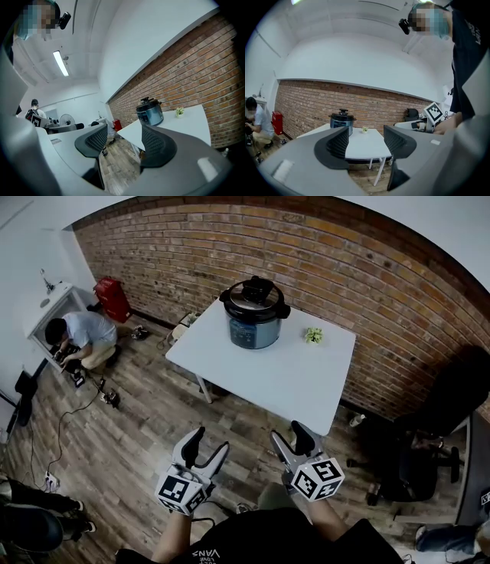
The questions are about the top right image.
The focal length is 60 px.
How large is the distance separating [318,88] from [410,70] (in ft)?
6.588

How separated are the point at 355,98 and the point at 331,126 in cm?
56.5

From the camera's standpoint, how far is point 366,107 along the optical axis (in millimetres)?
945

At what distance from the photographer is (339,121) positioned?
0.464m

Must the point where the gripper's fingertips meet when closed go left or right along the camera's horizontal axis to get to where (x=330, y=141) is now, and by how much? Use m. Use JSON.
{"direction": "left", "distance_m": 0.053}

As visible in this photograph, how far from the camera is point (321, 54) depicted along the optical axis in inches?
33.37

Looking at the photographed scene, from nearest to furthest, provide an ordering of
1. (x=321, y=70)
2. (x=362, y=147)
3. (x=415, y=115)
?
(x=362, y=147) < (x=321, y=70) < (x=415, y=115)

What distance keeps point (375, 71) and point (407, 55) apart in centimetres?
128.8

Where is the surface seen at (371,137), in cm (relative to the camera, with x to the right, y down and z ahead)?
(4.4, 45.7, 58.5)

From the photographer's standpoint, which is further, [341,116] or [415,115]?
[415,115]

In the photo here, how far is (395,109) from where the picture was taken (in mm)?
1021

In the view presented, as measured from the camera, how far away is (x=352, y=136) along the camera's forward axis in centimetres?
53.8

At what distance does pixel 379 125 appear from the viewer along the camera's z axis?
92.0 cm

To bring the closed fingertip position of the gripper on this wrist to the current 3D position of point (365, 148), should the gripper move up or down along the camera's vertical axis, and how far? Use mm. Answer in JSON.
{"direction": "down", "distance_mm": 352}

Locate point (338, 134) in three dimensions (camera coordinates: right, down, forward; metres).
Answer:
(-0.042, 0.056, 0.072)

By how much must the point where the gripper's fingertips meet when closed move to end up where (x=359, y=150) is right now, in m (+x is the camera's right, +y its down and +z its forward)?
(-0.062, 0.339, 0.228)

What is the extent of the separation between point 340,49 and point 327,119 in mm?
1346

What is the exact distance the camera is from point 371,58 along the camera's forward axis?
0.983 metres

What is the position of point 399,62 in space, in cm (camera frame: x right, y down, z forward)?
(72.7, -78.9, 109.8)

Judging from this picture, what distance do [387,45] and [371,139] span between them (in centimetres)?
202.1

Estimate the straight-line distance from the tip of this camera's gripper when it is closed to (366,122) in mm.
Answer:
866

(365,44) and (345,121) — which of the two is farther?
(365,44)

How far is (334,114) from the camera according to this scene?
50.9cm

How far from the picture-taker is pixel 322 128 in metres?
0.551

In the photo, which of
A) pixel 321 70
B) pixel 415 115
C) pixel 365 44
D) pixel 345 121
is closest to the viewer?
pixel 345 121

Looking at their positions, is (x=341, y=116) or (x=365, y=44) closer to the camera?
(x=341, y=116)

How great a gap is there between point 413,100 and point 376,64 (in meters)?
1.131
